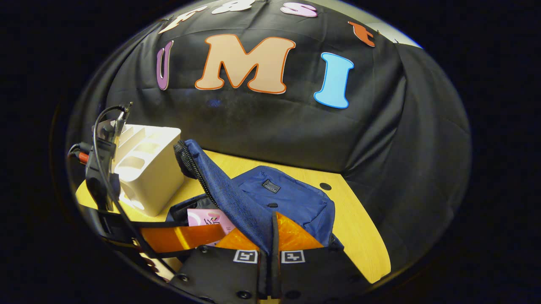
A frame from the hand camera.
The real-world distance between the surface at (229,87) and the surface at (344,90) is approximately 495 mm.
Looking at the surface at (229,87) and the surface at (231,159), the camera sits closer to the surface at (229,87).
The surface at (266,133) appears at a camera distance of 584 mm.
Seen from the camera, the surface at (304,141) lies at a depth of 597 mm.
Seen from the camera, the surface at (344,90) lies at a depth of 472 mm.
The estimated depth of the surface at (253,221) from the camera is 110 mm.
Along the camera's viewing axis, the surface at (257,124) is 563 mm out.
